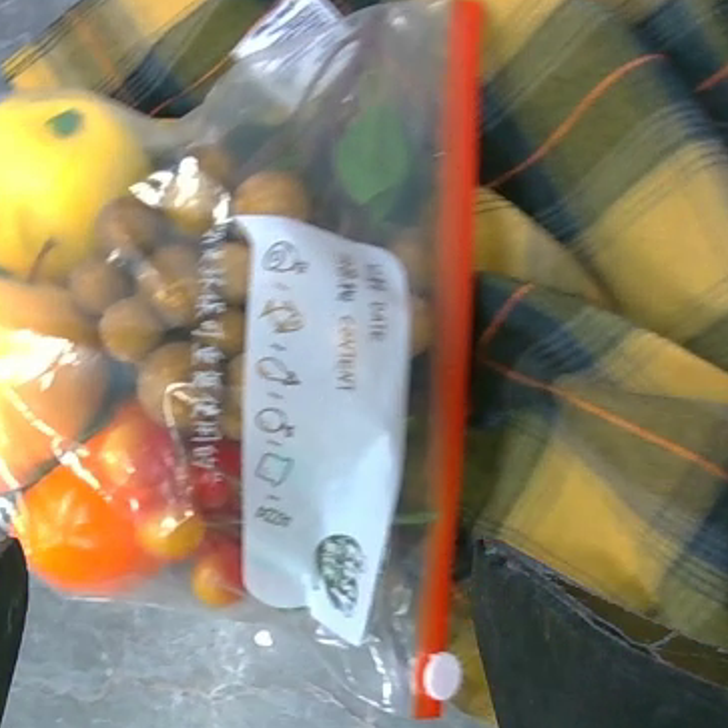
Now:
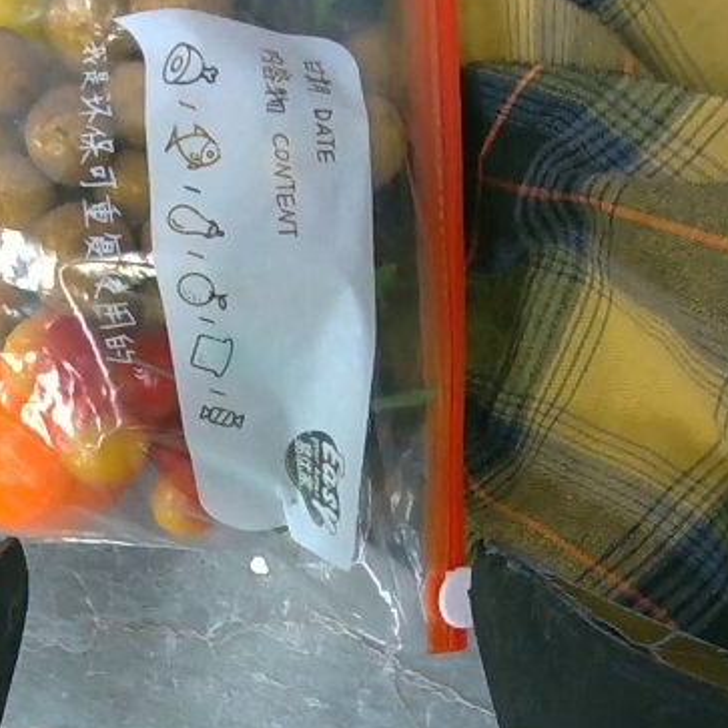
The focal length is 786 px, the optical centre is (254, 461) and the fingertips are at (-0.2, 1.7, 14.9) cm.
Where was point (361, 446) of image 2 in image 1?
[379, 550]
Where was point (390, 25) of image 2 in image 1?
[426, 240]
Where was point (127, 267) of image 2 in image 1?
[220, 397]
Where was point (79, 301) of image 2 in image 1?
[177, 417]
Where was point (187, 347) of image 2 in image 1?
[255, 461]
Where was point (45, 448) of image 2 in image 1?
[119, 523]
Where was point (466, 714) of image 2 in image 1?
out of view
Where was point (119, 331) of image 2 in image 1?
[206, 443]
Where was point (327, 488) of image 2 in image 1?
[347, 580]
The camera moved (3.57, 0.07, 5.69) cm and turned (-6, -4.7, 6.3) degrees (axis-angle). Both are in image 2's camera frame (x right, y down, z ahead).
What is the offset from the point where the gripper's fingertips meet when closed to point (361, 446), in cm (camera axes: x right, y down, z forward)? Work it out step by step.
In image 1: (379, 550)
Lens distortion: small
With the camera's turn undone = (379, 550) rotated by (6, 4.7, -6.3) degrees = (450, 450)
Shift in x = 450 - 361 = 89 px
Pixels from centre = 450 - 254 = 196 px
Depth = (focal length × move right - pixels from centre × move ahead) / shift = (786 × 3.57 - 196 × 5.69) / 89 = (2806.02 - 1115.24) / 89 = 1690.78 / 89 = 19.0 cm
Right of the camera = (x - centre x) × depth / focal length = (361 - 254) × 19.0 / 786 = 2.6 cm
Down from the camera = (y - centre y) × depth / focal length = (446 - 461) × 19.0 / 786 = -0.4 cm
Offset = (right, down, depth) - fingertips = (2.6, -0.4, 19.0) - (-0.2, 1.7, 14.9) = (2.8, -2.1, 4.1) cm
Between the fingers? no
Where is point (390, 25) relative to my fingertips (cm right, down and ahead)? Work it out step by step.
In image 1: (426, 240)
Lens distortion: small
With the camera's turn undone = (426, 240) rotated by (6, 4.7, -6.3) degrees = (471, 120)
Shift in y = 120 - 25 = 95 px
Pixels from centre = 120 - 461 = -341 px
Depth = (focal length × move down - pixels from centre × move ahead) / shift = (786 × 0.07 - (-341) × 5.69) / 95 = (55.02 - (-1940.29)) / 95 = 1995.31 / 95 = 21.0 cm
Right of the camera ≈ 3.7 cm
Down from the camera ≈ -11.8 cm
Offset = (right, down, depth) - fingertips = (3.7, -11.8, 21.0) - (-0.2, 1.7, 14.9) = (3.9, -13.5, 6.1) cm
Between the fingers? no
